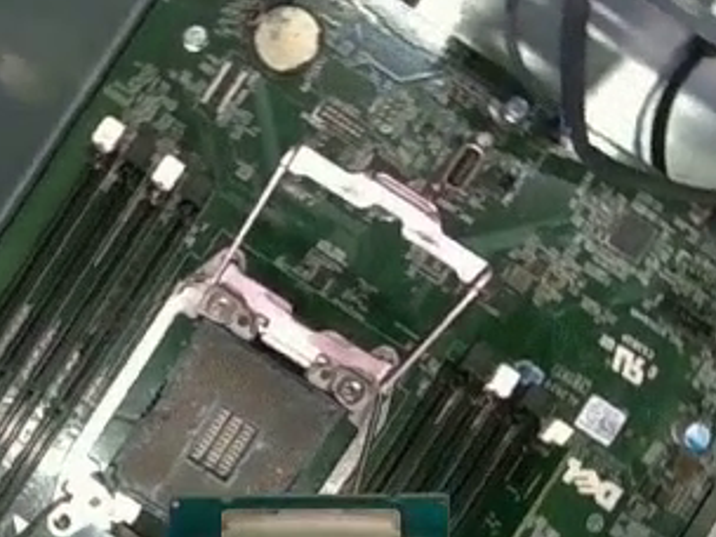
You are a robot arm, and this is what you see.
How far does the spot at column 187, row 505 lie from the point of view of this shot? Reply in plain English.
=> 14.4 centimeters.
How far from the camera would you say the spot at column 665, row 305 is? Reply in plain English.
=> 30.1 centimeters.
How far does the camera sit from the spot at column 314, row 90? Reply in plain English.
=> Estimated at 28.8 centimeters.
Measure the spot at column 187, row 505 to the spot at column 31, row 413, straight line. Reply in plain English.
=> Somewhere around 15.3 centimeters.
distance from camera to the spot at column 314, row 15? Reply in plain English.
=> Depth: 28.8 centimeters.
Could you work out the distance between the spot at column 314, row 15 and the spot at column 665, row 305? Reply in plain English.
=> Around 14.2 centimeters.
What is the Euclidean distance between the spot at column 29, row 264 and the spot at column 314, row 90? Reply in plain English.
=> Somewhere around 10.2 centimeters.
